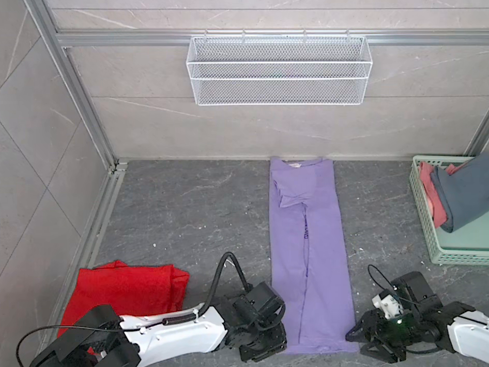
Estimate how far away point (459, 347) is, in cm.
61.0
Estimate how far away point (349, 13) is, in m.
0.902
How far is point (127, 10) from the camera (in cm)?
89.2
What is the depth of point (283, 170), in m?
1.187
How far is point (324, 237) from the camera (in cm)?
103.2
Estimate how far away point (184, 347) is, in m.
0.549
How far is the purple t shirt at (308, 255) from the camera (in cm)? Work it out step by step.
Physical size ≈ 19.7 cm
Edge pixels: (271, 259), (345, 251)
Apparent size = sqrt((345 - 271)^2 + (259 - 251)^2) = 74 px
Focal length ≈ 380 px
Distance from the camera = focal length * physical size / apparent size = 380 * 19.7 / 74 = 101.2 cm
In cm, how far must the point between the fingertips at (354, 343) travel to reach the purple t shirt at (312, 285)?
16.7
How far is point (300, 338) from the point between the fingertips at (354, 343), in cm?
12.0
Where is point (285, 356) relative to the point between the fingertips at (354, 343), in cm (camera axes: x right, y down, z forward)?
-15.5, 2.9, 0.2
